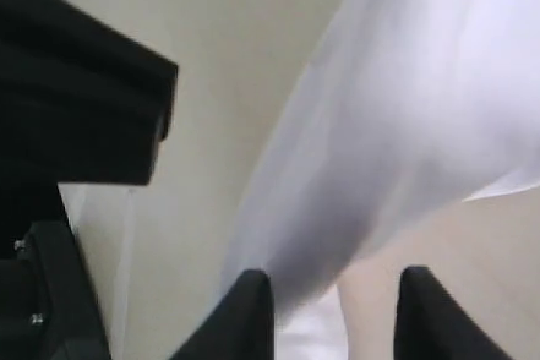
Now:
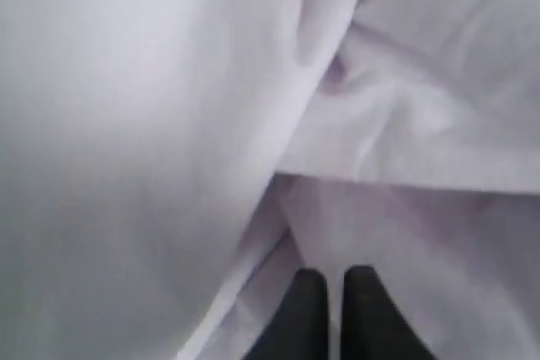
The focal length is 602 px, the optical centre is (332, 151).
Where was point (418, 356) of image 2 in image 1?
on the gripper
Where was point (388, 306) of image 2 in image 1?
on the gripper
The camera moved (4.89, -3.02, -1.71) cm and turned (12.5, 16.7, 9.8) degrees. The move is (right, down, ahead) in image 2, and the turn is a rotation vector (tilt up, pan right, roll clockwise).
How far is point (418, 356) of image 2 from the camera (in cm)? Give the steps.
Same point in image 1: it moves with the camera, so can't triangulate
Estimated depth ≈ 8.4 cm
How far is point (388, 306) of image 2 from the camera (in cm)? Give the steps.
Same point in image 1: it moves with the camera, so can't triangulate
Estimated depth ≈ 9.9 cm
